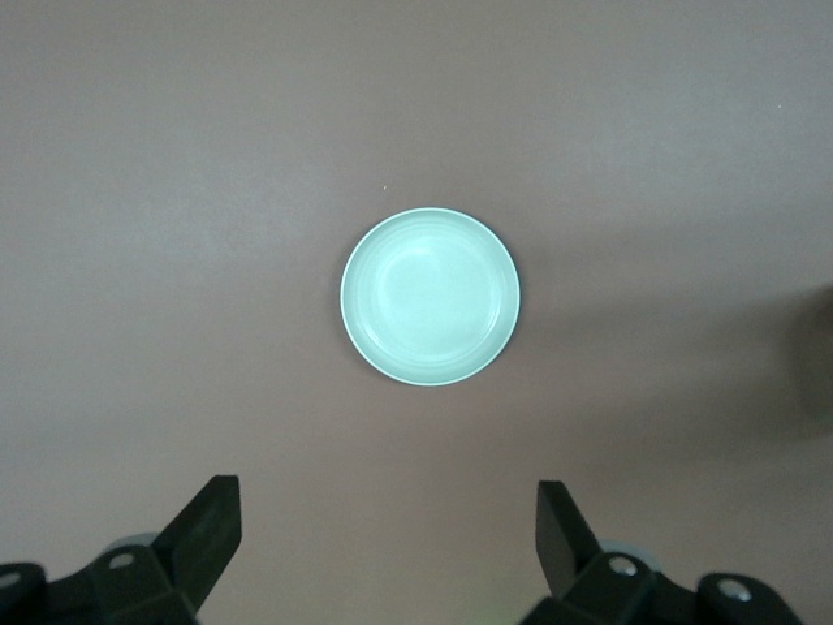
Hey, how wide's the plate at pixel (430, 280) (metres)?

0.185 m

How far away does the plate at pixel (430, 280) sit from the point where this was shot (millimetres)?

540 mm

